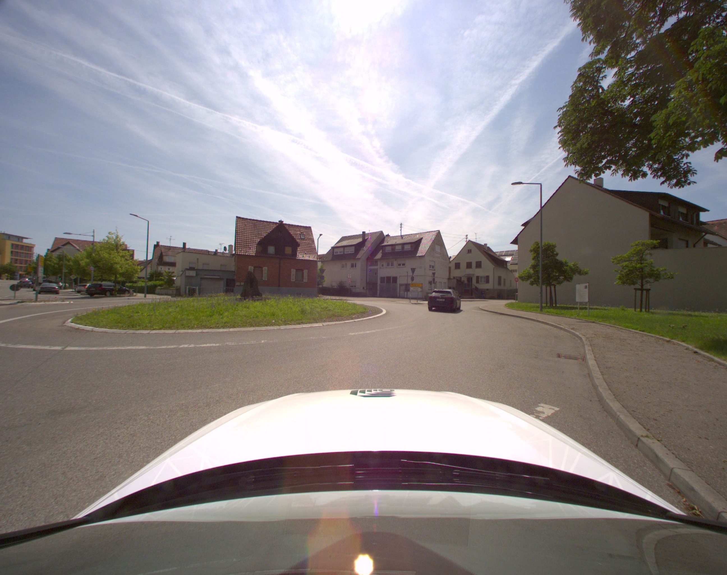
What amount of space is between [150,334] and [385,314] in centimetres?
916

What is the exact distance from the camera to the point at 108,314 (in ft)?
38.3

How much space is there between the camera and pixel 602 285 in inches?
864

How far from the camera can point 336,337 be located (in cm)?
782

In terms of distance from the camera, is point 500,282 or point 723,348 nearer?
point 723,348

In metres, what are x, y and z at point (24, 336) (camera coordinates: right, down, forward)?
(-9.92, 1.43, 7.84)

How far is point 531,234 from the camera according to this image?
27.5 meters

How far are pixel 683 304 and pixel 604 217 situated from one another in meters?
8.00

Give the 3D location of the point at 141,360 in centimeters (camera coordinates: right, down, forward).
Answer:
(-454, 148, 544)

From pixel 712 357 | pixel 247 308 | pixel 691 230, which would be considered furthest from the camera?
pixel 691 230

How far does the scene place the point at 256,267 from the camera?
1236 inches

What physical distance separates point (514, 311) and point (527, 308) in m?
1.22

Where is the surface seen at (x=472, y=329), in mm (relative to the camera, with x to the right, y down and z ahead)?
(3788, 1562, 9948)

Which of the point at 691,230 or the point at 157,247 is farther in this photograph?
the point at 157,247

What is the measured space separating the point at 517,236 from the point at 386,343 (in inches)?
1076

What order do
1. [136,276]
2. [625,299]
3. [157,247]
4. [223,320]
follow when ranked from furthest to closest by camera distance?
[157,247] > [136,276] > [625,299] > [223,320]

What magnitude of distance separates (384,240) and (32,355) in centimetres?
4523

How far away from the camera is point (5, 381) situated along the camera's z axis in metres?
4.30

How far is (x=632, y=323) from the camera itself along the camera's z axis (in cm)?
1023

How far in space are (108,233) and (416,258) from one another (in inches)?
1493

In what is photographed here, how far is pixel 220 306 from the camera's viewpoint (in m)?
12.3

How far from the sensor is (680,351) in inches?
246

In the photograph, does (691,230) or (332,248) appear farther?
(332,248)
